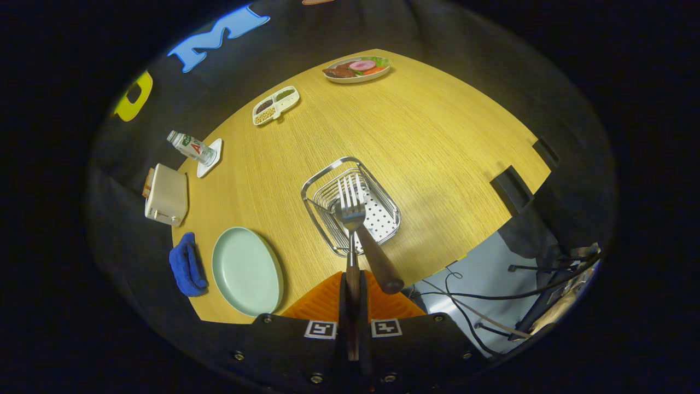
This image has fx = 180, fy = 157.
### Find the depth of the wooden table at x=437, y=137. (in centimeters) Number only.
28.7

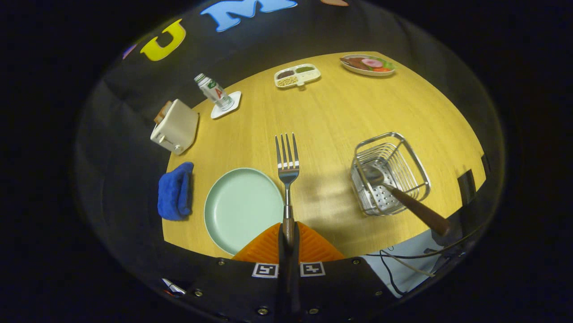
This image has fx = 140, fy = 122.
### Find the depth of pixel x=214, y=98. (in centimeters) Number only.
41.8

